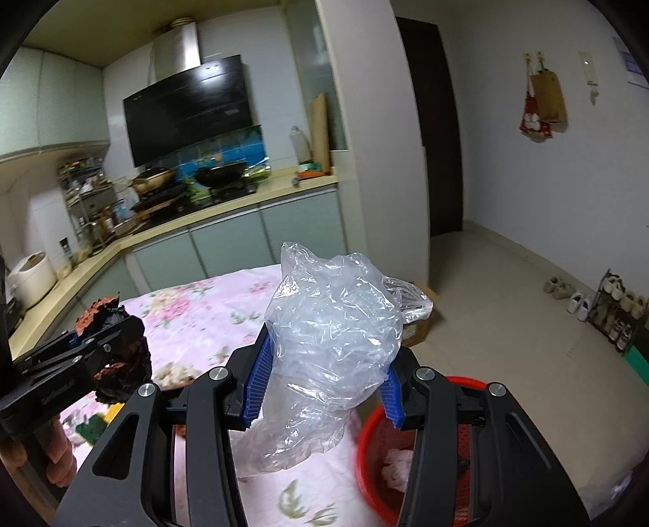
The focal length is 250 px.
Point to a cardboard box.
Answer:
(418, 325)

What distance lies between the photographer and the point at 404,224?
101.9cm

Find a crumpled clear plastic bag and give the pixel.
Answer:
(333,345)

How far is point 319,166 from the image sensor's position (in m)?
1.183

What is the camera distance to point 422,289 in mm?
1135

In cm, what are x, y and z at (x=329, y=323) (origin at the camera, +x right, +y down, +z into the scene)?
(0.3, 2.2, 9.6)

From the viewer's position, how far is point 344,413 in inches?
3.49

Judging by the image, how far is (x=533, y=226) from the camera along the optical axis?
1362 millimetres

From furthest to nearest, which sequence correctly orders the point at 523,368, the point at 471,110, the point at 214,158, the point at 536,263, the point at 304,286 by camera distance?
the point at 471,110
the point at 536,263
the point at 214,158
the point at 523,368
the point at 304,286

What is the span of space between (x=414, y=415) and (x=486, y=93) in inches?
87.13

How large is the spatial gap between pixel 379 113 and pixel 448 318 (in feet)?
3.552

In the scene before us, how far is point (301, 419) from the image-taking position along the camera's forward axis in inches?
3.60

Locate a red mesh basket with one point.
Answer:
(373, 438)

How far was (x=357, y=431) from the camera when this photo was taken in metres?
0.245

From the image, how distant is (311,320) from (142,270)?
1.382 m

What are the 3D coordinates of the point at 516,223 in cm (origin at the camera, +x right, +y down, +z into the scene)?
(155.2, -34.5, 153.5)

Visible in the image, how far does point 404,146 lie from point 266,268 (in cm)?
71.5

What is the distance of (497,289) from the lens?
4.319 ft

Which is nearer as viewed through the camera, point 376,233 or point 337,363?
point 337,363

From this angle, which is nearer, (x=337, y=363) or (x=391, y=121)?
(x=337, y=363)
